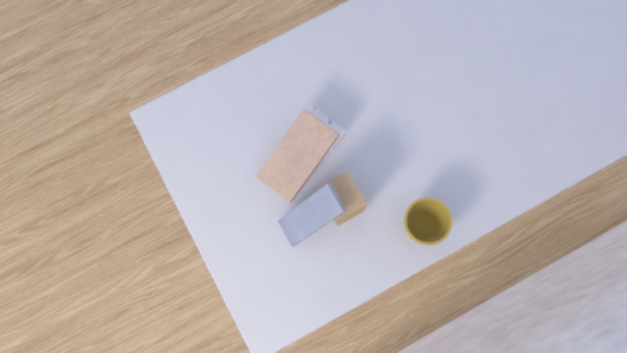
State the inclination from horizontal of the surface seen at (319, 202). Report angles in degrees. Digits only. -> 47
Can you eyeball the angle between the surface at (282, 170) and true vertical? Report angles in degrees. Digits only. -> 74
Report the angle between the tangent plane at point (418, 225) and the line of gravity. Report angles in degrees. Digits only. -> 90
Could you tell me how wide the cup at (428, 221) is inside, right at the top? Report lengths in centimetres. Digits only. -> 7.7
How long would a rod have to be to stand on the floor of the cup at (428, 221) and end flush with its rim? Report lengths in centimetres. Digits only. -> 6.1
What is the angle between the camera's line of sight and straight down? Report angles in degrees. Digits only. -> 11
